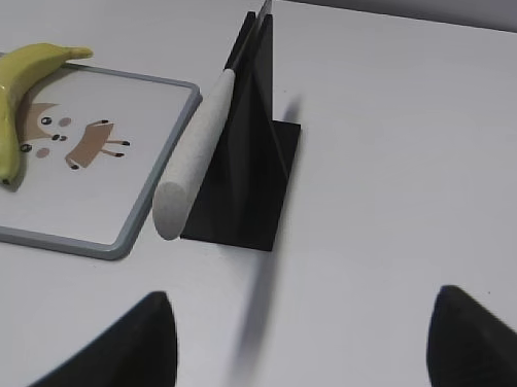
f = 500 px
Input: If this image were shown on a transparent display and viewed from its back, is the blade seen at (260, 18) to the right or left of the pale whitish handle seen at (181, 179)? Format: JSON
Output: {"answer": "left"}
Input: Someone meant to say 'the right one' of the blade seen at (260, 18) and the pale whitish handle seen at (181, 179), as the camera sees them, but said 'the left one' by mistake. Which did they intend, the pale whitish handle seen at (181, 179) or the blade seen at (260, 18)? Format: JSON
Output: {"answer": "the blade"}
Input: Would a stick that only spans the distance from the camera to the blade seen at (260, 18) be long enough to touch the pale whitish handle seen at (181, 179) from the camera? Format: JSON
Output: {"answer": "yes"}
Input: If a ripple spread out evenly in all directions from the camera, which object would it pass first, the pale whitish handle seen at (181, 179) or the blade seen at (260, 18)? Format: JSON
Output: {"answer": "the pale whitish handle"}
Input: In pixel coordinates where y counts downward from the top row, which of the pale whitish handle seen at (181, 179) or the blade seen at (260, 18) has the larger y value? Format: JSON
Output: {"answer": "the pale whitish handle"}
